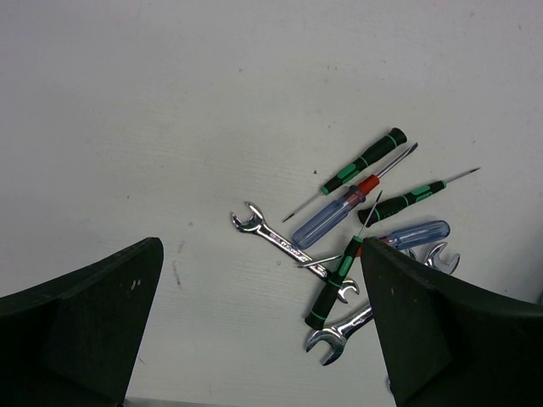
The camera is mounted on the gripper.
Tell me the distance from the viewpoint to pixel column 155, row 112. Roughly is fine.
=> Roughly 30 cm.
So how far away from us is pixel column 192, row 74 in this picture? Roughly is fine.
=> Roughly 31 cm.
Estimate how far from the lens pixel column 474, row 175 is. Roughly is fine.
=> Roughly 35 cm.
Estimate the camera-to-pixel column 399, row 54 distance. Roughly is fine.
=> Roughly 34 cm.
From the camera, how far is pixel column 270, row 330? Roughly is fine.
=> Roughly 32 cm.
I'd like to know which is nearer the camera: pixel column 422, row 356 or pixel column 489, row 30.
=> Pixel column 422, row 356.
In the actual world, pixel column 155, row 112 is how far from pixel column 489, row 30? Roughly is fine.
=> Roughly 36 cm.
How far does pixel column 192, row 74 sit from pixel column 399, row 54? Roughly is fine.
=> Roughly 21 cm.
